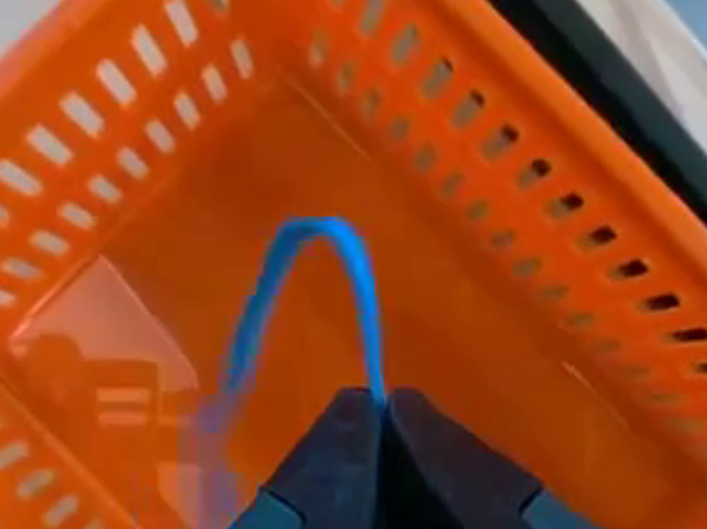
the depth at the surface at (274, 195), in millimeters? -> around 160 millimeters
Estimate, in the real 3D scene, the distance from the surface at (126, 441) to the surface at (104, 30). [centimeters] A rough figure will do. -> around 8 centimeters
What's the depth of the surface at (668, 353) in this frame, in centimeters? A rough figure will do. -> around 13 centimeters
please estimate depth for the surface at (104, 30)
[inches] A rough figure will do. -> around 4 inches
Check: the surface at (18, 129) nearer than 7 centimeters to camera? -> no
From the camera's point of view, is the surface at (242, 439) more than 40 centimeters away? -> no
